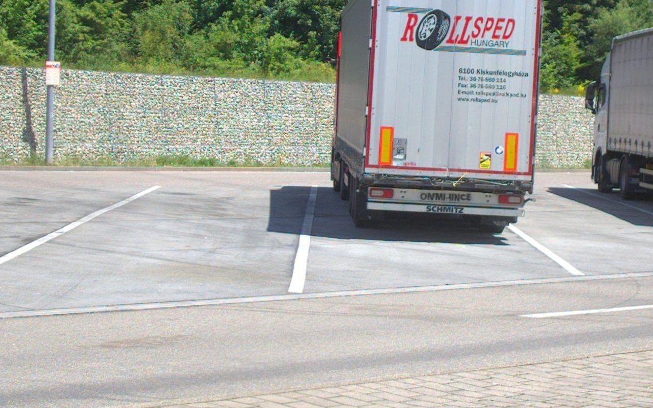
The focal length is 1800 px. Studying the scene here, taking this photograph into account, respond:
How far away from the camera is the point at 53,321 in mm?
15618

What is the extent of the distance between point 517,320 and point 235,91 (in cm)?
3779

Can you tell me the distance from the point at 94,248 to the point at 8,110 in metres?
25.4

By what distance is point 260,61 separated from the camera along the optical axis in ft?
188

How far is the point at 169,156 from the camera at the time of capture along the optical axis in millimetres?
49558

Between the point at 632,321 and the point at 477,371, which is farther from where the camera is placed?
the point at 632,321

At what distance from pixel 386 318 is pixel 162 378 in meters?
4.88

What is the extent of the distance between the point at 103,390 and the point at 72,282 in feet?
27.2

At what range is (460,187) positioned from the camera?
30.1 metres

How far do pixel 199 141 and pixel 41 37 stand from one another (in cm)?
540

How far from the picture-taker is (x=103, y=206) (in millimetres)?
31895

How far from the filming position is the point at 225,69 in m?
55.5

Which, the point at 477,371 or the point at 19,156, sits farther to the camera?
the point at 19,156

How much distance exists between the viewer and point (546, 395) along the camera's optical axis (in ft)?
33.6

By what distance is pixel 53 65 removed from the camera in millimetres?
48822

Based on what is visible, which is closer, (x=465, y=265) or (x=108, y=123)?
(x=465, y=265)

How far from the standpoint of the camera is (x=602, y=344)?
13966 millimetres

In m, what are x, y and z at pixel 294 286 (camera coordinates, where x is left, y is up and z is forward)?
(0.34, -0.88, 19.59)

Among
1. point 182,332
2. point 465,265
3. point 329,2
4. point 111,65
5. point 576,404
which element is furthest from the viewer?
point 329,2

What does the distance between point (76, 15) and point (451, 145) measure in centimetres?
2709

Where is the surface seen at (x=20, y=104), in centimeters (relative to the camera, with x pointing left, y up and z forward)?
(812, 262, 4790)

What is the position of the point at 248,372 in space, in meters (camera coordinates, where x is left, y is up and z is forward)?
(0.51, -1.10, 11.85)

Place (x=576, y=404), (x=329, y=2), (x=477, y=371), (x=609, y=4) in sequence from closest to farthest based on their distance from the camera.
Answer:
(x=576, y=404), (x=477, y=371), (x=329, y=2), (x=609, y=4)
